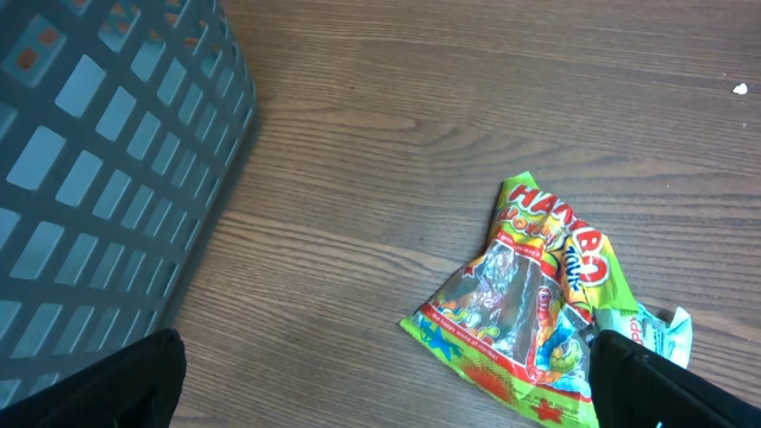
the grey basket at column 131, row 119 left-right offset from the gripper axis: left 133 mm
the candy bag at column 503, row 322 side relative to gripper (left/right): right
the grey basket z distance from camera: 203 mm
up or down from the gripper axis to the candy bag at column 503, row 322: down
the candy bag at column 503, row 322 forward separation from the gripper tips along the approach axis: 136 mm
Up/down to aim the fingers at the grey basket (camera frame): up
